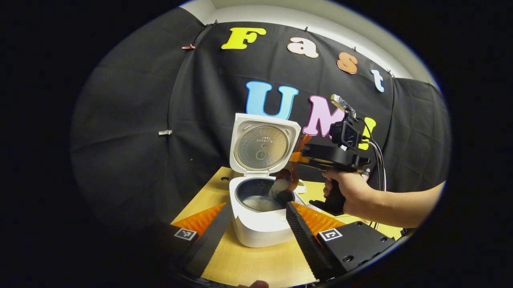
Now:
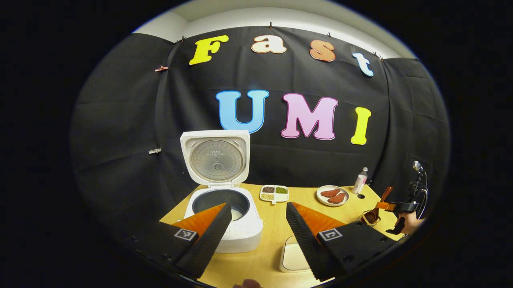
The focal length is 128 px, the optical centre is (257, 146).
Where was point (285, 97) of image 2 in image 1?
[312, 98]
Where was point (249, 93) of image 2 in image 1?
[280, 88]
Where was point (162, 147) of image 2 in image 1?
[173, 129]
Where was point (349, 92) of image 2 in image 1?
[362, 103]
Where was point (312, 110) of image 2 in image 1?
[331, 114]
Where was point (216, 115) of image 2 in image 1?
[243, 103]
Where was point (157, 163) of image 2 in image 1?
[165, 147]
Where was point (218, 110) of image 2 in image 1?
[246, 98]
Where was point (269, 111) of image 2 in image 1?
[294, 108]
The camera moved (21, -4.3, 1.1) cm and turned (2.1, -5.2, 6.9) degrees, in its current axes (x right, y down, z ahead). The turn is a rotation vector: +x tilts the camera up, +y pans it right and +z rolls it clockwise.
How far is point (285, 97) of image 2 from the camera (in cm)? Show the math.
In image 1: (312, 98)
Lens distortion: too large to triangulate
Estimated depth ≈ 69.0 cm
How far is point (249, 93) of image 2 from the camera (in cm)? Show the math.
In image 1: (280, 88)
Lens distortion: too large to triangulate
Estimated depth ≈ 70.7 cm
